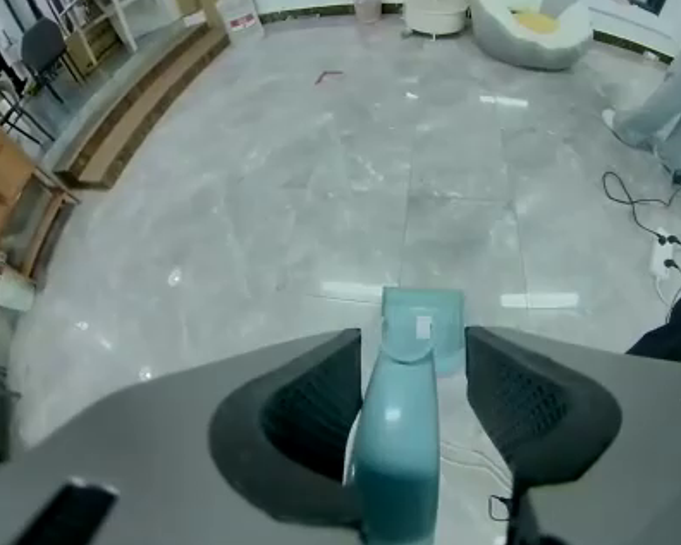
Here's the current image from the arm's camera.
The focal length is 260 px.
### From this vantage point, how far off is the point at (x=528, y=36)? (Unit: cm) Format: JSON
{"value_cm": 77}

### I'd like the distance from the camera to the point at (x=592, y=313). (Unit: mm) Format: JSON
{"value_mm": 591}

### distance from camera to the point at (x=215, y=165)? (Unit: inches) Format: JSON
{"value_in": 45}

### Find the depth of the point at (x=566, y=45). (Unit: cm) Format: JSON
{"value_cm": 71}

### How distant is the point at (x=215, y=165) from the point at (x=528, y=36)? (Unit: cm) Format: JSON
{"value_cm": 179}

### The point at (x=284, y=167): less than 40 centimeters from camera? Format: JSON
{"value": false}

